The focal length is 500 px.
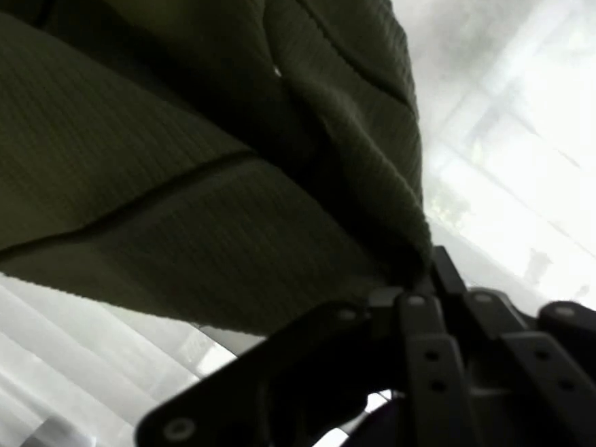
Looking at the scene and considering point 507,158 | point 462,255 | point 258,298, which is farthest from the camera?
point 462,255

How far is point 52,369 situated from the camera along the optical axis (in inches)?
39.39

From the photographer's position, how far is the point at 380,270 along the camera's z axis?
6.21 inches

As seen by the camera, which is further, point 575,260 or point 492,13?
point 575,260

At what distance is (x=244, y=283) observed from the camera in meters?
0.149

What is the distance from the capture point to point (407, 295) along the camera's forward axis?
0.127 m

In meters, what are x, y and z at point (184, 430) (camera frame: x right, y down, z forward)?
(-0.019, 0.035, 0.085)

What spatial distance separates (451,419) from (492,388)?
1.01 inches

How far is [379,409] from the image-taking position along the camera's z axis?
92 millimetres

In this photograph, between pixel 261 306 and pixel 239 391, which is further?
pixel 261 306

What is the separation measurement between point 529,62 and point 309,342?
0.665 meters

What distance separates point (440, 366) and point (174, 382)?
3.086ft

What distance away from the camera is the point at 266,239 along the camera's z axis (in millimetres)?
147

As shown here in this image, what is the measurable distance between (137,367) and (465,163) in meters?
0.693

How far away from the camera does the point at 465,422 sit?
2.95 inches

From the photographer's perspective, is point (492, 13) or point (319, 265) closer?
point (319, 265)

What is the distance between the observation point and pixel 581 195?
687mm

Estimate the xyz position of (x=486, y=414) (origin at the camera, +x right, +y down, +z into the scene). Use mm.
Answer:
(34, 34, 88)

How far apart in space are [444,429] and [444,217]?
716 mm

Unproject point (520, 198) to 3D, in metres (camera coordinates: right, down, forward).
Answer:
(0.329, -0.038, 0.714)

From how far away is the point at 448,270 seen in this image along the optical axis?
0.141 metres

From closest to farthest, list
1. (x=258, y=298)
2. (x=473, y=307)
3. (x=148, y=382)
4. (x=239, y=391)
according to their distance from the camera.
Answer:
(x=239, y=391) → (x=473, y=307) → (x=258, y=298) → (x=148, y=382)

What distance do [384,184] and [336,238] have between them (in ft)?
0.073
